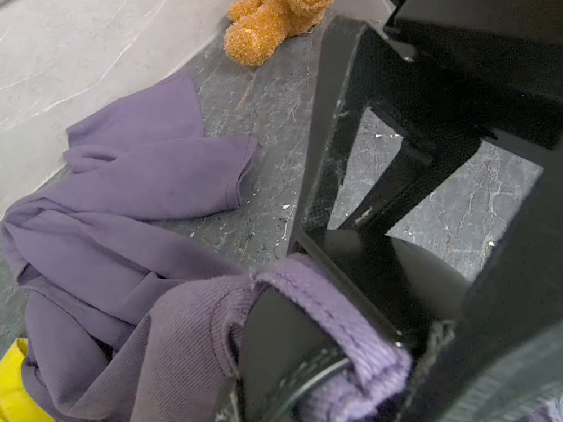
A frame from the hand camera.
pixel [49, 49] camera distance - 0.496 metres
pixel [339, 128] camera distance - 0.112 metres
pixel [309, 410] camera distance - 0.087 metres
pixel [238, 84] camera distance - 0.619 metres
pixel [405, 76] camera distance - 0.112 metres
